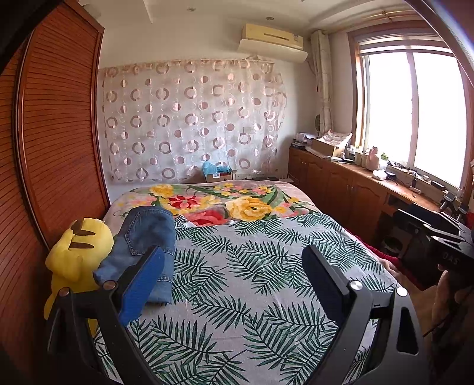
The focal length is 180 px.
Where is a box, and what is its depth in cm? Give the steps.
Position in the image: (231, 174)
Endpoints: (205, 178), (234, 174)
Size in pixels = √((234 − 205)² + (178 − 174)²) = 29 px
Physical size ≈ 32.3 cm
Depth = focal length × physical size / size in pixels = 180 × 32.3 / 29 = 200.5 cm
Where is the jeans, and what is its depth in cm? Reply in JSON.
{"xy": [147, 226], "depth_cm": 37.1}
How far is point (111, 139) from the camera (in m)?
1.676
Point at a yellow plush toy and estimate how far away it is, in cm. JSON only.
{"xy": [81, 249], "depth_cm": 45.5}
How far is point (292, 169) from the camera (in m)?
2.279
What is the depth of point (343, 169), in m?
1.457
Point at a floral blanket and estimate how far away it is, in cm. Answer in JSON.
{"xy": [247, 201], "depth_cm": 124.5}
